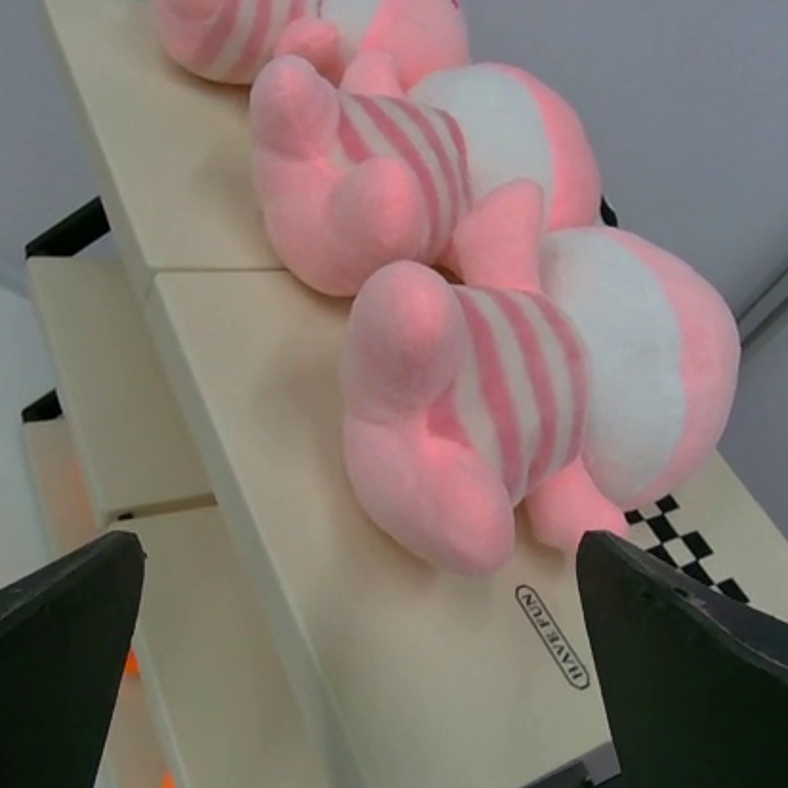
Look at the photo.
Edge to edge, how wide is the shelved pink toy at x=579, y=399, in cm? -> roughly 10.4 cm
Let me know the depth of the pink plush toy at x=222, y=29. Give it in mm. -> It's 357 mm away.
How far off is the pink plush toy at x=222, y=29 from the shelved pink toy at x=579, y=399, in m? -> roughly 0.256 m
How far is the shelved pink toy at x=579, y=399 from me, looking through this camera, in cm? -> Roughly 25.4 cm.
